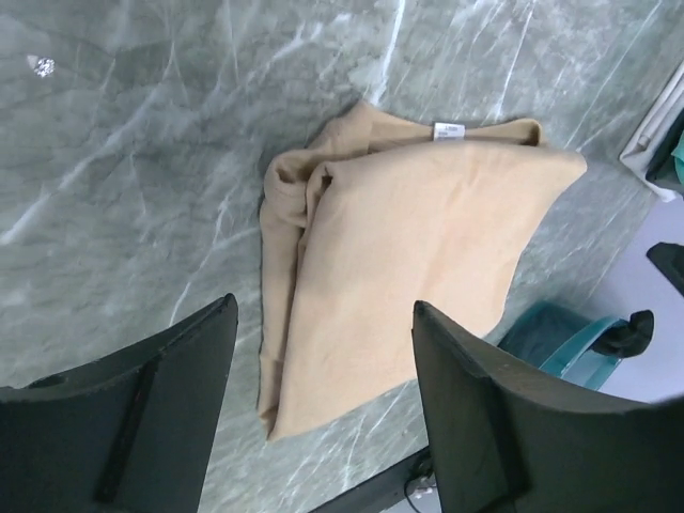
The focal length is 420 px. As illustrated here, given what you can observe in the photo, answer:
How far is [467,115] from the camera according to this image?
27.0cm

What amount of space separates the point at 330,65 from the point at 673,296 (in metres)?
0.720

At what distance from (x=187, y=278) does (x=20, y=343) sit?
0.242 feet

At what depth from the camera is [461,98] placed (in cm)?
25.8

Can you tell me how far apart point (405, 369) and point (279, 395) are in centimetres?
10.0

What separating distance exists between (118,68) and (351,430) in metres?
0.374

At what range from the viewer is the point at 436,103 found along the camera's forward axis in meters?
0.248

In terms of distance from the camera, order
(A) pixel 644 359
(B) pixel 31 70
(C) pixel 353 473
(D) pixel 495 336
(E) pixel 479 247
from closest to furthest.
(B) pixel 31 70 → (E) pixel 479 247 → (C) pixel 353 473 → (D) pixel 495 336 → (A) pixel 644 359

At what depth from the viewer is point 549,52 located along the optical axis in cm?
28.7

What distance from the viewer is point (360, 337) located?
278 mm

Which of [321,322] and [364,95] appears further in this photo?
[321,322]

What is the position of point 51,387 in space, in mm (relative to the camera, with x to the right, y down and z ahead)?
(-49, 22, 70)

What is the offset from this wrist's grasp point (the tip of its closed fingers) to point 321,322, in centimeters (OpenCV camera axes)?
(-0.6, 2.0, 10.0)

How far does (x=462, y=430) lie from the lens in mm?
90

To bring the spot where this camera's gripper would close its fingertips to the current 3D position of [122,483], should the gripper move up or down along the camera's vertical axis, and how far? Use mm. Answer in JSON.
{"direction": "down", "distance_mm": 22}

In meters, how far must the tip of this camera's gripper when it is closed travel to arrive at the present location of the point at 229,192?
0.084

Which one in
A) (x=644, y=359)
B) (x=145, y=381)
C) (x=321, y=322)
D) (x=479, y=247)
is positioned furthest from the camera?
(x=644, y=359)

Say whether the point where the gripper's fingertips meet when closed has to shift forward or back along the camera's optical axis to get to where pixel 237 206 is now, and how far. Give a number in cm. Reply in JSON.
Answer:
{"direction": "forward", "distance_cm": 5.7}

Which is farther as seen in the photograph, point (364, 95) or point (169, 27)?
point (364, 95)

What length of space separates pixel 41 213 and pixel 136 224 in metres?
0.035

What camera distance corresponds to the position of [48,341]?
18.5cm

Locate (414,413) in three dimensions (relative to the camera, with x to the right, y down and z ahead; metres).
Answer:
(0.088, 0.184, 0.498)

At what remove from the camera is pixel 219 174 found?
0.191 m

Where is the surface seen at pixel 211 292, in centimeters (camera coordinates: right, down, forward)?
(-6.9, 1.8, 22.4)

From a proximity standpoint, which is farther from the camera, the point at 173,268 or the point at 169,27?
the point at 173,268

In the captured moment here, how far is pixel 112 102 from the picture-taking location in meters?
0.151

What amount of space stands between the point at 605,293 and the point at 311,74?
28.71 inches
